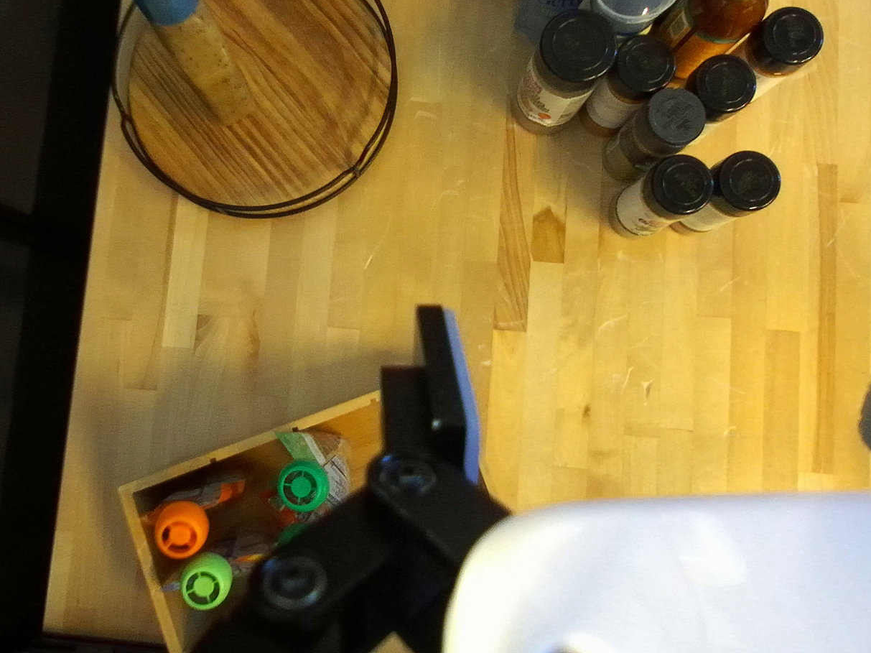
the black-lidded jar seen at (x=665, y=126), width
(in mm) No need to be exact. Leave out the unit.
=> 41
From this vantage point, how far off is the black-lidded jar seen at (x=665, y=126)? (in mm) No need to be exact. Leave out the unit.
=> 540
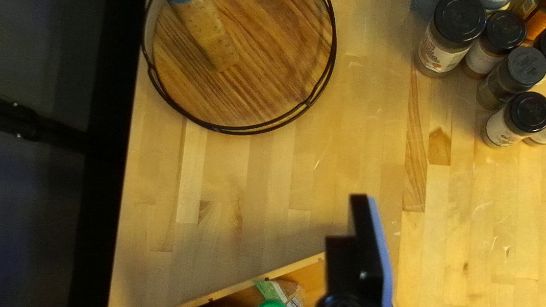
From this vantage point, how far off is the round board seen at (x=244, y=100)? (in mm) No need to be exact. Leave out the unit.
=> 640
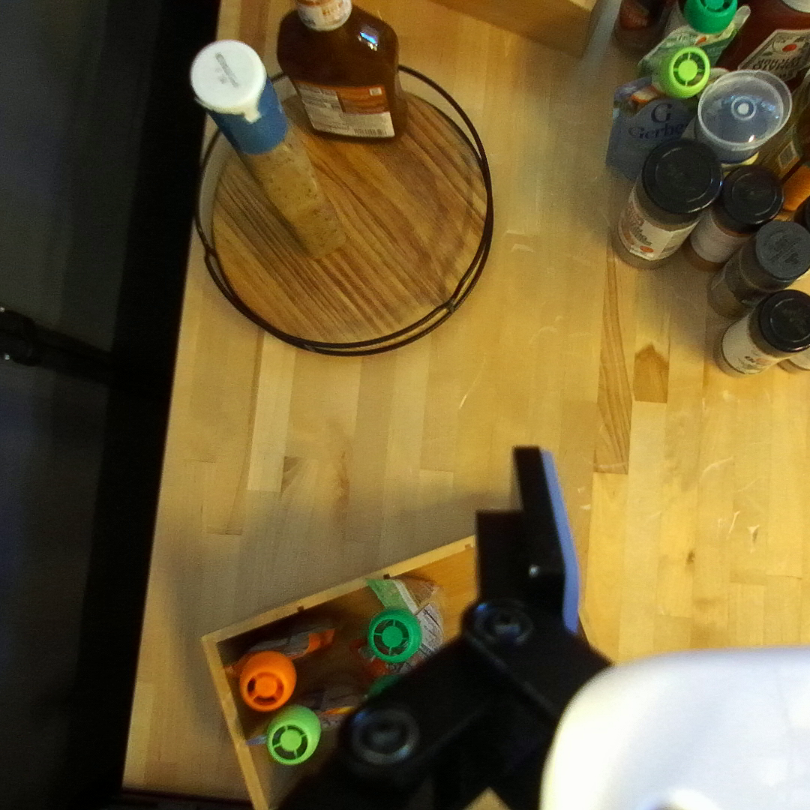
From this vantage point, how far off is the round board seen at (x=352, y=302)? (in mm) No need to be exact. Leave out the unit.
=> 641
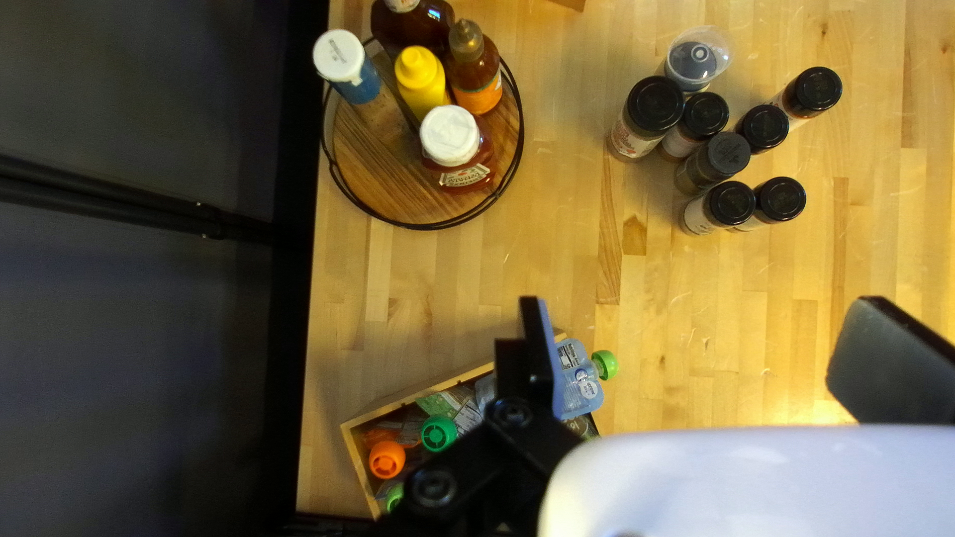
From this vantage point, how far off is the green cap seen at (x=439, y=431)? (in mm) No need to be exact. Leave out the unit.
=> 480
